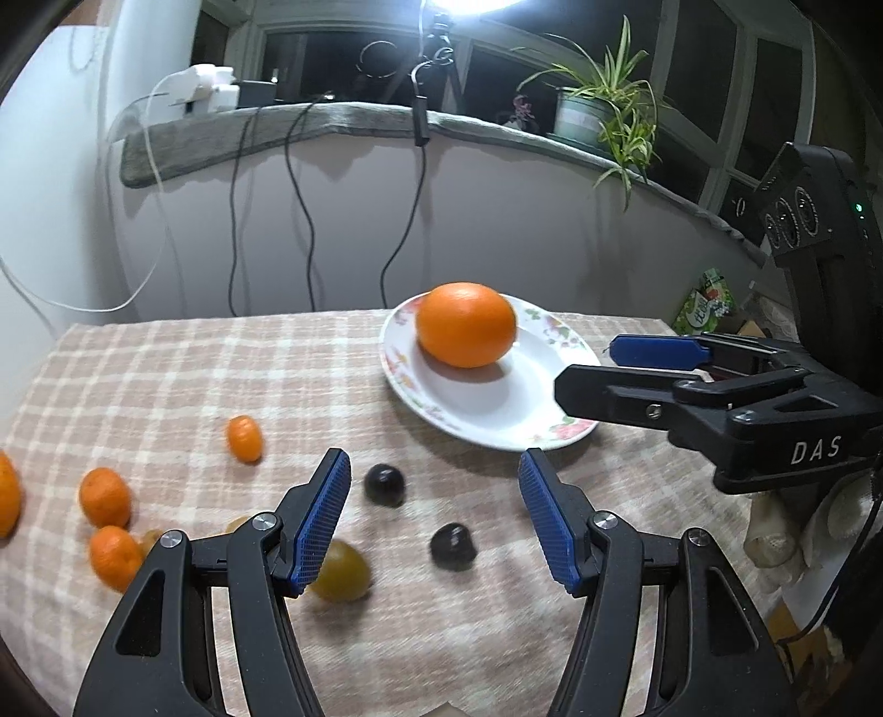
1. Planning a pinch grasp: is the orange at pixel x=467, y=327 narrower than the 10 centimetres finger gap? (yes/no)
yes
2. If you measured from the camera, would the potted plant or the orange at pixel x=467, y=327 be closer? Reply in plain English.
The orange is the nearer one.
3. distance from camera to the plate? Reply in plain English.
The depth is 24.8 centimetres.
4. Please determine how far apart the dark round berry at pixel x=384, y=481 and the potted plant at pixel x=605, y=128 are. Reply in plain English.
roughly 47.7 centimetres
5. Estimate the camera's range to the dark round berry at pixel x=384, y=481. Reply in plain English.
Approximately 17.2 centimetres.
